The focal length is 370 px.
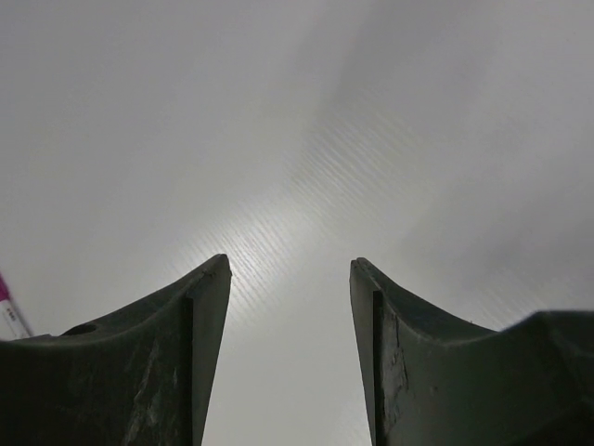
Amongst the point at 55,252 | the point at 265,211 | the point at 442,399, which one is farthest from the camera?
the point at 55,252

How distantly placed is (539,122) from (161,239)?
273mm

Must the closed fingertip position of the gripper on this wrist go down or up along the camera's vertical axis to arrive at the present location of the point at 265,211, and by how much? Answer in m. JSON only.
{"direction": "up", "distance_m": 0.023}

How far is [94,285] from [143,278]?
5.9 centimetres

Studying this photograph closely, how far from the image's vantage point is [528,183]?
0.659 ft

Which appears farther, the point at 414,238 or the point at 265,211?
the point at 265,211

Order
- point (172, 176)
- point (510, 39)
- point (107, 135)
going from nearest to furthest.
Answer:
point (510, 39) < point (172, 176) < point (107, 135)

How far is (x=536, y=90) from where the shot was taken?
0.648ft

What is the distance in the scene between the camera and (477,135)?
0.686ft

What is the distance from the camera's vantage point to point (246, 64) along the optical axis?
0.262 metres

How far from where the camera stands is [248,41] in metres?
0.261

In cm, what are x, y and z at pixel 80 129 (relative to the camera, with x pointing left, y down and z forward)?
(20.2, -8.2, 32.6)

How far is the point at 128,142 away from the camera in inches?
12.02

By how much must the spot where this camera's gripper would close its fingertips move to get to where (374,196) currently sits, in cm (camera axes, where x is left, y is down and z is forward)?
(-4.8, -3.2, 8.3)

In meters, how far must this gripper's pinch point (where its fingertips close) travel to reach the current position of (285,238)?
0.107

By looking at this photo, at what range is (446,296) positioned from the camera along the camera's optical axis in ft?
0.717

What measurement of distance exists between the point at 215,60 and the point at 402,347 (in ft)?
0.847

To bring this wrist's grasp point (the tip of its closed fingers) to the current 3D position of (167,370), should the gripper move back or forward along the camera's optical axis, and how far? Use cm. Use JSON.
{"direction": "back", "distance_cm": 6.8}

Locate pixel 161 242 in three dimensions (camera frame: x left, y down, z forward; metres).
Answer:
(0.117, 0.018, 0.297)

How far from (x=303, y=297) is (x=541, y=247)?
0.481ft

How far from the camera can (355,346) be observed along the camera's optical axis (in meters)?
0.240

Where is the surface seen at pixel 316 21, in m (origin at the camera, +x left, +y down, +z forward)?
(-0.008, -0.132, 0.242)

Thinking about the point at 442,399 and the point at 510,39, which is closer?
the point at 442,399

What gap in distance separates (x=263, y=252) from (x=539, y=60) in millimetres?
203

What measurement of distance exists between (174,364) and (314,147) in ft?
0.602

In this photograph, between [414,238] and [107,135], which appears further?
[107,135]

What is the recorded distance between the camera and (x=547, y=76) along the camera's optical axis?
0.642ft
